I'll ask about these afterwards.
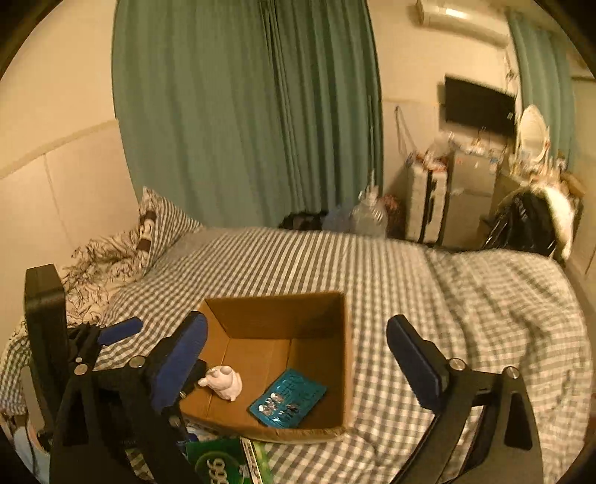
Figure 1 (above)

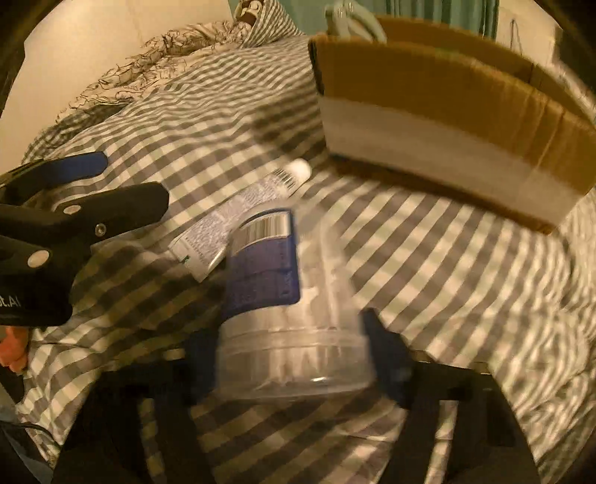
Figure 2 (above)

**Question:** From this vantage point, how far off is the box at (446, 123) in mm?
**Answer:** 93 millimetres

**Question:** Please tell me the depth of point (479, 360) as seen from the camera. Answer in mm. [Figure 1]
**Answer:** 250 millimetres

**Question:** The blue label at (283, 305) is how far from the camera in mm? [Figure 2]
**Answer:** 79 millimetres

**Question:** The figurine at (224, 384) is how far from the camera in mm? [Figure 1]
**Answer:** 274 millimetres

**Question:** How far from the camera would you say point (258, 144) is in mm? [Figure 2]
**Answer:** 179 millimetres

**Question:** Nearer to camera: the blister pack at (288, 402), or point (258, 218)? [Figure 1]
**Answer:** The blister pack at (288, 402)

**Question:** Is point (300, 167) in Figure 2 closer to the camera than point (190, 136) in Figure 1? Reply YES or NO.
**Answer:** YES

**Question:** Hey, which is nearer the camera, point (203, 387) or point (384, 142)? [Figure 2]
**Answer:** Point (203, 387)

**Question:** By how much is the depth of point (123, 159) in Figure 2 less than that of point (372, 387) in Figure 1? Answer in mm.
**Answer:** 157 millimetres

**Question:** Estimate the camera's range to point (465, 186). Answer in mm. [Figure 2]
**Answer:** 123 millimetres

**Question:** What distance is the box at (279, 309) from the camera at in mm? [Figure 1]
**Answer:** 335 millimetres

